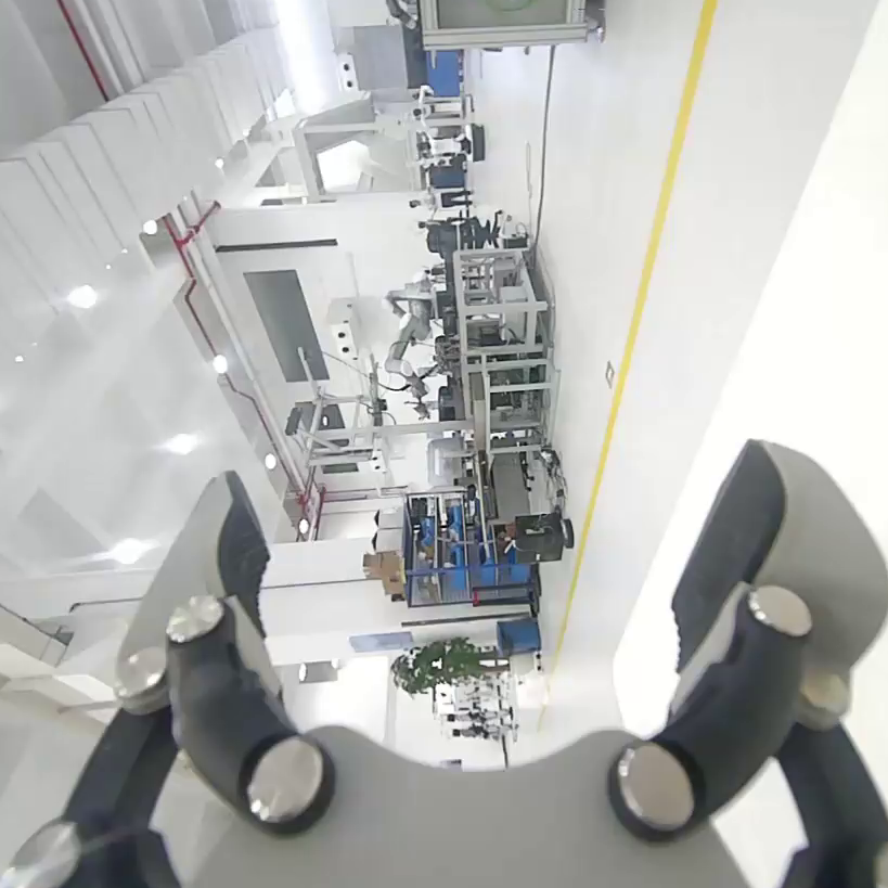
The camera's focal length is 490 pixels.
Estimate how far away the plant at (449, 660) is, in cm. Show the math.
Real span ~ 115.1 cm
Edges: (394, 677), (490, 648)
Apparent span = sqrt((490 - 394)**2 + (677 - 648)**2) = 100 px
Distance from the camera = focal length * real span / apparent span = 490 * 115.1 / 100 = 564.0 cm
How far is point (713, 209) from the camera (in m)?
1.632
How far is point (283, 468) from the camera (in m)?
7.408
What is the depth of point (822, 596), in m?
0.078
